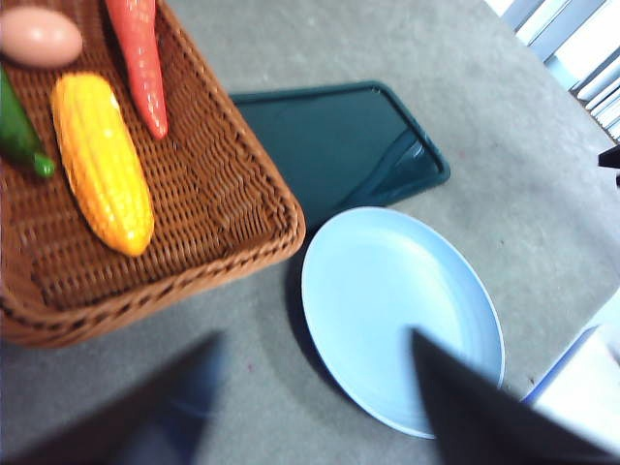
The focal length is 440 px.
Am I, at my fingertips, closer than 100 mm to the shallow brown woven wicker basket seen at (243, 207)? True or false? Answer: False
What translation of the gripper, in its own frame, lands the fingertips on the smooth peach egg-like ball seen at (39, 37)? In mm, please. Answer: 206 mm to the left, then 93 mm up, then 250 mm forward
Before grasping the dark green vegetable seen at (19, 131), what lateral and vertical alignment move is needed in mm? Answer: 195 mm to the left, then 32 mm up
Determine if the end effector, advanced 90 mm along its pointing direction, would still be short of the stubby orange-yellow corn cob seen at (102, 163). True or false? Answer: True
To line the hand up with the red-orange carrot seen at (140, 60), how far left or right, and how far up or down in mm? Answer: 141 mm to the left, then 76 mm up
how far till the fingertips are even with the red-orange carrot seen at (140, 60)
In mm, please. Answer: 272 mm
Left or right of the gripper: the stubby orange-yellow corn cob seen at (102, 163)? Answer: Left
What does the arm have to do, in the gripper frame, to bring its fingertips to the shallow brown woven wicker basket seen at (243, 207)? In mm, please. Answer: 58 mm to the left, then 30 mm down, then 220 mm forward
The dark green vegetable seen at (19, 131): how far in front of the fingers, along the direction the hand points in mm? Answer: 188 mm
